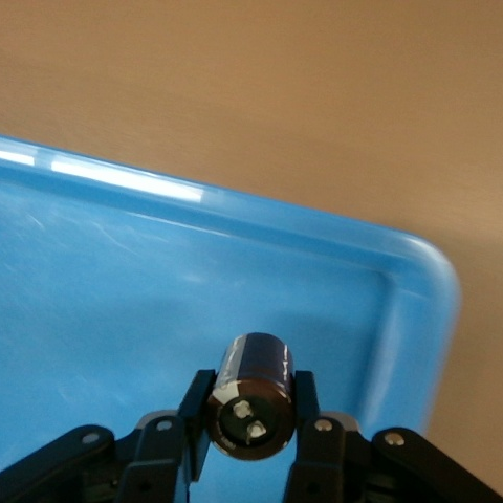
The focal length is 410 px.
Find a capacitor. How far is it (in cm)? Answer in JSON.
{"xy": [250, 406], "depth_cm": 13.3}
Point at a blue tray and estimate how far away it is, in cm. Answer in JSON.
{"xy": [100, 280], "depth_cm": 23.2}
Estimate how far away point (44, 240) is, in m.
0.227
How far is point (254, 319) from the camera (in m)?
0.241
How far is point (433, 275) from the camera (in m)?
0.216
